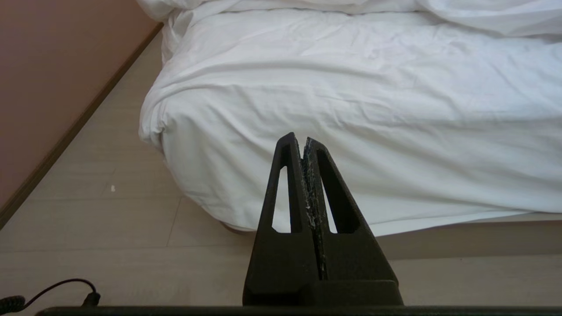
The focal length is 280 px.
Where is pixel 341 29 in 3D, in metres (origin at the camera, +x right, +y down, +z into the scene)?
(0.123, -0.269, 0.587)

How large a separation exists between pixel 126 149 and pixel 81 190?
23.3 cm

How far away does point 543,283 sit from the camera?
2.525 ft

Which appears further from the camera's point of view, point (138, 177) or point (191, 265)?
point (138, 177)

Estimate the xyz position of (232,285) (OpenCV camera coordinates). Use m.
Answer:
(-0.135, 0.340, 0.771)

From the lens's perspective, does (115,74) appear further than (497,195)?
Yes

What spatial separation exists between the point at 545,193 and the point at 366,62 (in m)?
0.411

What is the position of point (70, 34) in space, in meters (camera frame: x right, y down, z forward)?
(-0.936, -0.551, 1.255)

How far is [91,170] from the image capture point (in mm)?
1094

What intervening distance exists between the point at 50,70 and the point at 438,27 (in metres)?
1.371

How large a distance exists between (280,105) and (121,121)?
115.7cm

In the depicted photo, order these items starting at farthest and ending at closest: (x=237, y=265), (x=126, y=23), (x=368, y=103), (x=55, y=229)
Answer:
1. (x=126, y=23)
2. (x=55, y=229)
3. (x=237, y=265)
4. (x=368, y=103)

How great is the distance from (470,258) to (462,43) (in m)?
0.624

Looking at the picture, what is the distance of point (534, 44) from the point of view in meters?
0.508

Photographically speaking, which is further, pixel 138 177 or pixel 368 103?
pixel 138 177

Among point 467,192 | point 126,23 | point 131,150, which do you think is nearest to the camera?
point 467,192

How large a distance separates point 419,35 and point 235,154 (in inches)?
17.00

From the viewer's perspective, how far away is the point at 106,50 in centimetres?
151.2

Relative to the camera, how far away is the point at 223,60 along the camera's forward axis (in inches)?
18.55

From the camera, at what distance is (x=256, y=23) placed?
62.3 cm

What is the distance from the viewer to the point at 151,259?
83.2 cm

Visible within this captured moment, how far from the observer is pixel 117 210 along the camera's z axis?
96.0cm

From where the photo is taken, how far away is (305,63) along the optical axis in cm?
45.3
